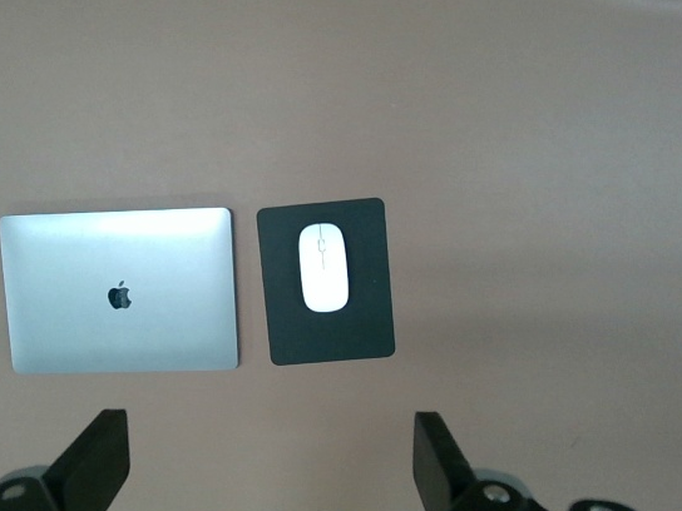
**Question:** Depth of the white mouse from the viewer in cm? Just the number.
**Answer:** 61.2

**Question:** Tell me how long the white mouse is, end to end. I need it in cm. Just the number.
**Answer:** 11.3

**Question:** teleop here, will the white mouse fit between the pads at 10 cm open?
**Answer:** Yes.

